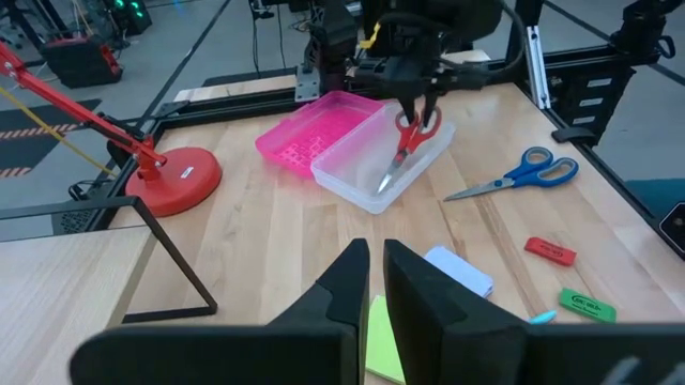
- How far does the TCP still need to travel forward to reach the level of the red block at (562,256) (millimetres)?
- The red block at (562,256): 240 mm.
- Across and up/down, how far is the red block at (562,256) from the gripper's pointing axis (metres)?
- You'd move 0.230 m right and 0.138 m down.
